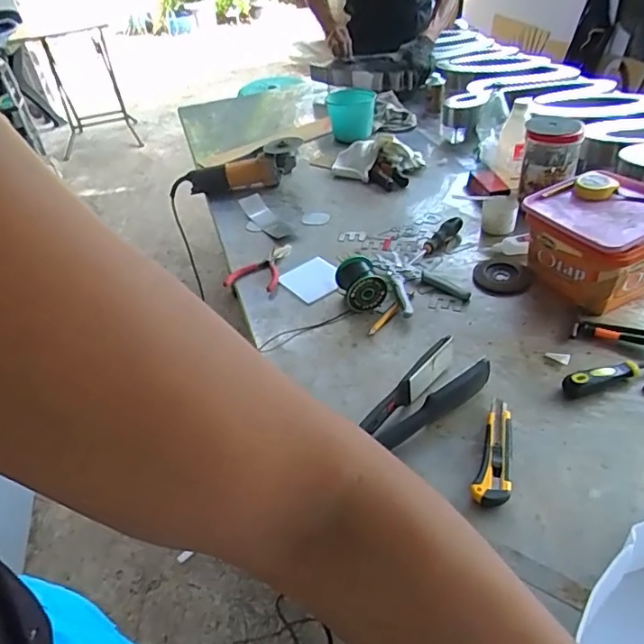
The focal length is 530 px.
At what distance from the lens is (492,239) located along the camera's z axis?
41.36 inches

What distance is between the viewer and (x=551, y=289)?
35.70 inches

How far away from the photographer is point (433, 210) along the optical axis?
116.8 centimetres

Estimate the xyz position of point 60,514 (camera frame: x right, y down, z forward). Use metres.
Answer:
(-0.754, 0.556, 1.537)

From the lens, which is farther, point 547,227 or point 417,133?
point 417,133

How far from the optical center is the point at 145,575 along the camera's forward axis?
53.79 inches

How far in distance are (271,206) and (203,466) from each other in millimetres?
1105

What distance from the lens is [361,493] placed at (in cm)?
22.6

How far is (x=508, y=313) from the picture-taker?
0.881 m

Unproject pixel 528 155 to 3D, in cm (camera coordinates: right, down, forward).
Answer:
(41.9, -33.8, 108.1)

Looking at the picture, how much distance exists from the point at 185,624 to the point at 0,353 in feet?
4.404

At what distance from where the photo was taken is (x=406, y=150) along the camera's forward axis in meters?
1.286

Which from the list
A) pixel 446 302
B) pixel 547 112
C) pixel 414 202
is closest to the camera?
pixel 446 302

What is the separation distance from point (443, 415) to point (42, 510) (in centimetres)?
136.5

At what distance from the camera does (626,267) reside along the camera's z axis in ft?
2.594

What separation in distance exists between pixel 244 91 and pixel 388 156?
2.668ft

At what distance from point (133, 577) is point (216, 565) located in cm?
21.3

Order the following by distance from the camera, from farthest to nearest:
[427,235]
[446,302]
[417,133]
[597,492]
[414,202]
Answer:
1. [417,133]
2. [414,202]
3. [427,235]
4. [446,302]
5. [597,492]

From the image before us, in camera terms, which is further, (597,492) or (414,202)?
(414,202)

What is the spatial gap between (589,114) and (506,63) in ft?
1.428

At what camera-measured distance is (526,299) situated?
0.900 m

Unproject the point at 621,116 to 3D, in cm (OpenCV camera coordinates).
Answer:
(71.9, -49.3, 128.0)

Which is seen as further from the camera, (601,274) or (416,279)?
(416,279)
